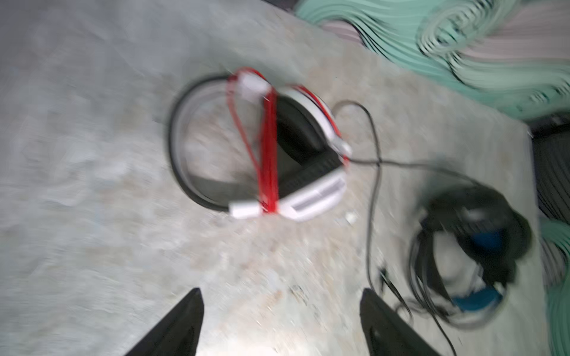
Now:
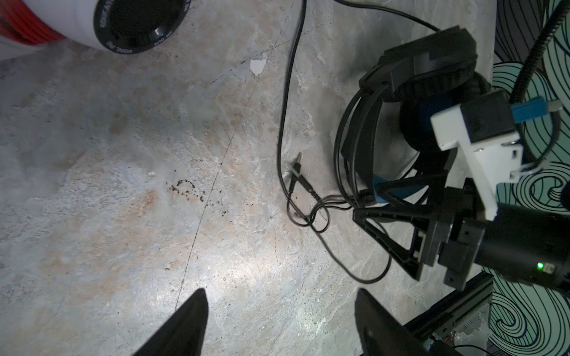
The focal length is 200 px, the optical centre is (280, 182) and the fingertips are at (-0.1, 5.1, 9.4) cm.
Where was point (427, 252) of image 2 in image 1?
out of view
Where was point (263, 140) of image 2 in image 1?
[347, 265]
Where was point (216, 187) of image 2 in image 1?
[315, 296]
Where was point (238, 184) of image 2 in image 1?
[328, 296]
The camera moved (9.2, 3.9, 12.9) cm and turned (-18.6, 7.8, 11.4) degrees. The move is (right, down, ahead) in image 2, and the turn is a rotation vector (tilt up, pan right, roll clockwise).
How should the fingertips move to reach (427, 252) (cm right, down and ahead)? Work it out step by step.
In image 1: out of view, so can't triangulate
Depth ≈ 16.6 cm
Right of the camera ≈ 12.3 cm
Down from the camera ≈ 5.4 cm
Offset = (right, down, depth) - fingertips = (12.3, 5.4, 16.6) - (-0.1, 5.1, 9.4) = (12.4, 0.3, 7.2) cm
Is that point where the fingertips would close? no
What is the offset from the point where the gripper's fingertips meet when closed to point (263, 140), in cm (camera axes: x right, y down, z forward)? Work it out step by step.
In image 1: (347, 265)
Lens distortion: small
Corrected for the turn = (347, 265) rotated by (18.6, -7.8, -11.4) degrees = (322, 184)
Shift in x = 322 - 263 = 59 px
Pixels from centre = 322 - 280 = 42 px
Depth = (focal length * move right - pixels from centre * move ahead) / shift = (200 * 9.2 - 42 * 12.9) / 59 = (1840 - 541.8) / 59 = 1298.2 / 59 = 22.0 cm
Right of the camera ≈ -1.9 cm
Down from the camera ≈ -4.4 cm
Offset = (right, down, depth) - fingertips = (-1.9, -4.4, 22.0) - (-0.1, 5.1, 9.4) = (-1.8, -9.5, 12.6) cm
Is that point where the fingertips would close? no
